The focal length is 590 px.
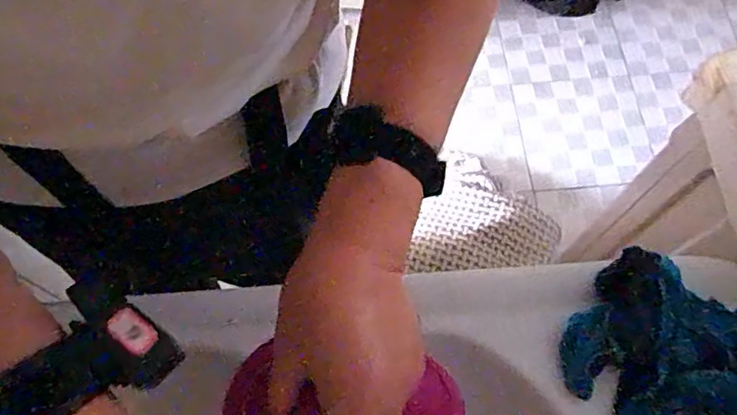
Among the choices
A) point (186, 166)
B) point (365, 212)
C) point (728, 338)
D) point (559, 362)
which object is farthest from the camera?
point (559, 362)

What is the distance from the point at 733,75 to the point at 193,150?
0.425m

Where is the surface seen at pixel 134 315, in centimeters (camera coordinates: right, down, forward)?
(-13.1, 6.0, 32.1)

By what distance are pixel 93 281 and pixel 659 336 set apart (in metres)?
0.416

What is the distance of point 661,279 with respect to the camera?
464mm

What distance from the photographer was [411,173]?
1.105ft

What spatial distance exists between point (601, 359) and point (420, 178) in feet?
0.811

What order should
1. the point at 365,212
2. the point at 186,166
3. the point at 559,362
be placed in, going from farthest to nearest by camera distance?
the point at 559,362 → the point at 186,166 → the point at 365,212

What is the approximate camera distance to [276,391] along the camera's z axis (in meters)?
0.336

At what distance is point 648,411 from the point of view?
1.509ft

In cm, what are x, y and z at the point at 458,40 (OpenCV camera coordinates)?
(5.3, -9.9, 35.5)

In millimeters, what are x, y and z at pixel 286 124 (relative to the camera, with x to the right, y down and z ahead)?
(-60, -60, 425)

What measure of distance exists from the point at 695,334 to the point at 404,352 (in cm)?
25.4

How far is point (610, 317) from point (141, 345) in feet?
1.176

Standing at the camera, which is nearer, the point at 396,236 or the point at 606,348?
the point at 396,236

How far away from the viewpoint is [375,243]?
333mm

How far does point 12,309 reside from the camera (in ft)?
0.992

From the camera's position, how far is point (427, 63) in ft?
1.185

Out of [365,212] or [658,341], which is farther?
[658,341]

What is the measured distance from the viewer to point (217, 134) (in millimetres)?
391

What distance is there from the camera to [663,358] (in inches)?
18.11

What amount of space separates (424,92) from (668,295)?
10.08 inches

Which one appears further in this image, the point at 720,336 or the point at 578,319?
the point at 578,319
